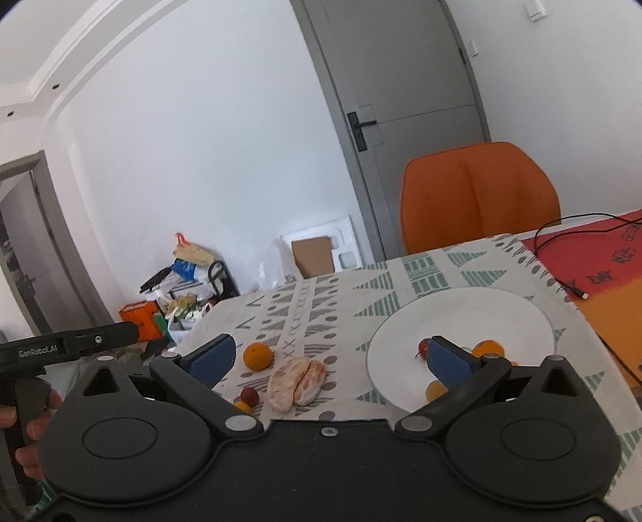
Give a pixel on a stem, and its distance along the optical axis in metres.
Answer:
[417,354], 0.328 metres

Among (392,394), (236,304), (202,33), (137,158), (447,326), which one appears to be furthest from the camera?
(137,158)

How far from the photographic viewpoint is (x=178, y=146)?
5.600 ft

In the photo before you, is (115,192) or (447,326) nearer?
(447,326)

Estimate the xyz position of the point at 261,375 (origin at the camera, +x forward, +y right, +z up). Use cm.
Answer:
(39.5, -9.7, -15.3)

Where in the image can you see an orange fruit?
[488, 347]

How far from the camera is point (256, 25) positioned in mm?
1341

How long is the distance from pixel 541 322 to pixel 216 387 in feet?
1.393

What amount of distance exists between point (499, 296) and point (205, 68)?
1997 millimetres

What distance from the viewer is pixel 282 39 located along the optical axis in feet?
4.516

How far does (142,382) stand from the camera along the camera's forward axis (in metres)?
0.073

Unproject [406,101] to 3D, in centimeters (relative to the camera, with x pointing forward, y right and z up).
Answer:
(146.3, 43.0, 92.4)

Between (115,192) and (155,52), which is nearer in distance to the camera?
(155,52)

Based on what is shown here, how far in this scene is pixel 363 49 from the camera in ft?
4.473

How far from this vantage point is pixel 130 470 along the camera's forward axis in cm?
3.5

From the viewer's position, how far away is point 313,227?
1.834m

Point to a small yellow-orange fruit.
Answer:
(434,390)

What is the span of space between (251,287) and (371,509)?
6.904 ft

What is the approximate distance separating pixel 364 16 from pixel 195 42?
1.077 metres

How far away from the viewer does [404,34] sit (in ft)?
4.230

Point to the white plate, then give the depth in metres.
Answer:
[462,313], 0.349 metres
